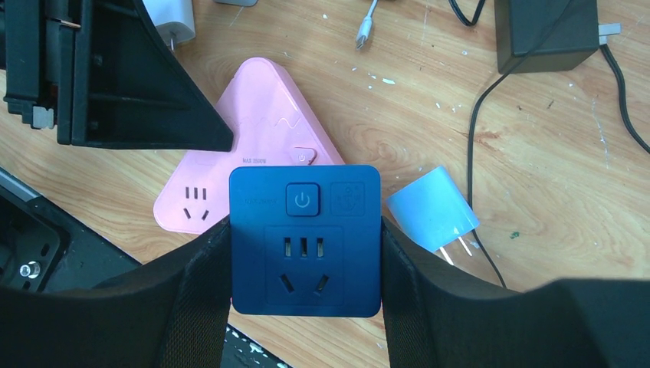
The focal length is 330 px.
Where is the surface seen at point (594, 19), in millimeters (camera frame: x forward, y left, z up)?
(182, -152, 90)

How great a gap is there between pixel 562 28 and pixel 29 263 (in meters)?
0.42

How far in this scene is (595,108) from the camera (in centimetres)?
20.7

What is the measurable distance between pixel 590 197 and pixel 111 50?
0.28m

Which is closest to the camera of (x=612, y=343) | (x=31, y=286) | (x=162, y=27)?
(x=612, y=343)

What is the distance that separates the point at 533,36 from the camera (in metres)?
0.19

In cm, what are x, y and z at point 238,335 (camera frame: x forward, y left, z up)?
(24.2, 6.2, -11.3)

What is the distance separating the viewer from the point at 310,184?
0.12m

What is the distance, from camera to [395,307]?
0.11m

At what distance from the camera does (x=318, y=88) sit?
0.24 m

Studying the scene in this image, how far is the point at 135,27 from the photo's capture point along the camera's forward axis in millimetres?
150

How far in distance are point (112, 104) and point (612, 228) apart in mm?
289

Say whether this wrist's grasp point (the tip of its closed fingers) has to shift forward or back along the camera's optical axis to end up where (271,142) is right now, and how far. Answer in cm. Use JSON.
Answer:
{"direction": "forward", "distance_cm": 5.4}

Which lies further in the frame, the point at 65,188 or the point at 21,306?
the point at 65,188

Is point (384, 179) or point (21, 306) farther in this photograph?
point (384, 179)

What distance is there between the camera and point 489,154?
0.713ft

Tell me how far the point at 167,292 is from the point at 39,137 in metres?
0.31

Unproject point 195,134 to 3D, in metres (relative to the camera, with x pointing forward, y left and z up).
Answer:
(0.189, 0.073, 0.027)

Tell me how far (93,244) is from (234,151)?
0.16 metres

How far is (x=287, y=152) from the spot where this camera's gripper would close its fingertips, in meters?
0.07

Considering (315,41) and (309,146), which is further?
(315,41)

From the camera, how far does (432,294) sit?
7.2cm

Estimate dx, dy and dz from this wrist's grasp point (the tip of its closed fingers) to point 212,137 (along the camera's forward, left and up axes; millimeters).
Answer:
(47, 59, 46)

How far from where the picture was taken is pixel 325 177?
0.409ft

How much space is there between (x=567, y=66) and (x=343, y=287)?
0.20 meters

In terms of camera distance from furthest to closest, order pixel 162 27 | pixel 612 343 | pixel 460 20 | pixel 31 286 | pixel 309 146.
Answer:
pixel 31 286
pixel 162 27
pixel 460 20
pixel 309 146
pixel 612 343

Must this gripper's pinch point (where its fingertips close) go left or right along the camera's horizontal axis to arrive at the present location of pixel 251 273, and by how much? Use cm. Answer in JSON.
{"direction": "left", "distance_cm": 2.1}
